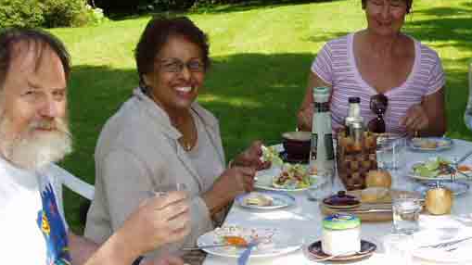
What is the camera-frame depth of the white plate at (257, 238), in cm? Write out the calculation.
Edge pixels: (196, 241), (303, 241)
Actual size across the line of sight ≈ 32.8 cm
Apparent size = 303 - 196 = 107 px
Focal length ≈ 850 px
Distance from the camera = focal length · actual size / apparent size = 850 · 32.8 / 107 = 260.6 cm
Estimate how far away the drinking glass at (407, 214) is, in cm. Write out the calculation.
Edge pixels: (405, 193), (405, 234)
Actual size across the line of sight ≈ 12.8 cm
Apparent size = 234 - 193 = 41 px
Distance from the camera = focal length · actual size / apparent size = 850 · 12.8 / 41 = 265.4 cm
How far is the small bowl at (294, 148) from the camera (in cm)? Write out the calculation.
Edge pixels: (296, 131), (296, 163)
Actual size across the line of sight ≈ 14.2 cm
Apparent size = 163 - 131 = 32 px
Distance from the camera = focal length · actual size / apparent size = 850 · 14.2 / 32 = 377.2 cm
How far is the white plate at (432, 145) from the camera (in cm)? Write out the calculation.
Edge pixels: (406, 144), (453, 143)
Actual size across the line of sight ≈ 21.6 cm
Apparent size = √((453 - 406)² + (144 - 143)²) = 47 px
Distance from the camera = focal length · actual size / apparent size = 850 · 21.6 / 47 = 390.6 cm
